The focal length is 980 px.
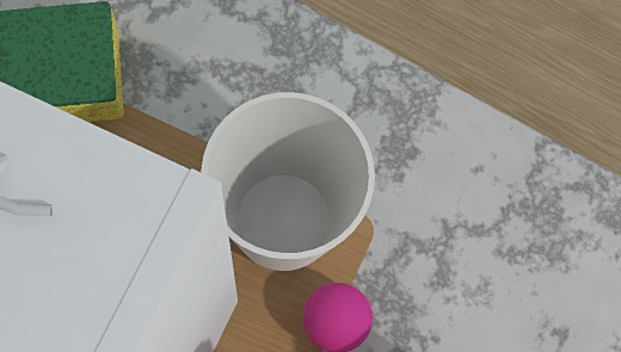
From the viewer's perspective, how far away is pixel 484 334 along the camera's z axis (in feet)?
1.925

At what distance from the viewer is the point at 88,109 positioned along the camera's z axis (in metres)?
0.586

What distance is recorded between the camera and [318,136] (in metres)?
0.541

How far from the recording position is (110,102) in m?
0.581

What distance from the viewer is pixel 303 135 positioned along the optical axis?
0.547 metres

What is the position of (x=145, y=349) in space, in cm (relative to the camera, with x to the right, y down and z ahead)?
(-5.6, 5.8, 33.0)

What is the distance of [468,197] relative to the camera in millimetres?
609

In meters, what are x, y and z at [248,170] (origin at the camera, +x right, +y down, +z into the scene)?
(-0.036, -0.004, 0.574)

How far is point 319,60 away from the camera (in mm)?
629

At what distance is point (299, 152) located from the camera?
0.568m

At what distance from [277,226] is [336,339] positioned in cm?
8.3

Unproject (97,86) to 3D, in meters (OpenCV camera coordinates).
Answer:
(-0.126, -0.053, 0.576)

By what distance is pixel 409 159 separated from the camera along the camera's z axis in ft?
2.014
